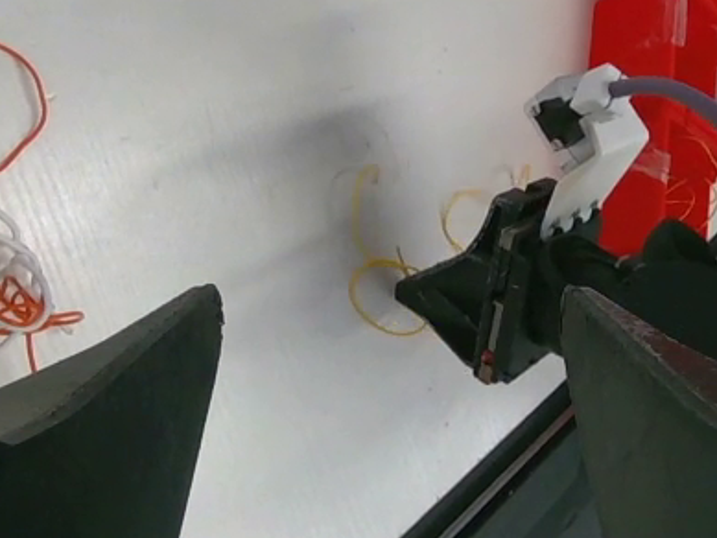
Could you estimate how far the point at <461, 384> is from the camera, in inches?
19.3
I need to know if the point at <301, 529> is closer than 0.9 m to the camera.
Yes
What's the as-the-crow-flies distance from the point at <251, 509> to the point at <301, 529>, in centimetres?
3.6
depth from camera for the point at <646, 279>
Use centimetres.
25.7
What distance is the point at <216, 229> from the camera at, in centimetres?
37.0
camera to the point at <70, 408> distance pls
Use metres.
0.087
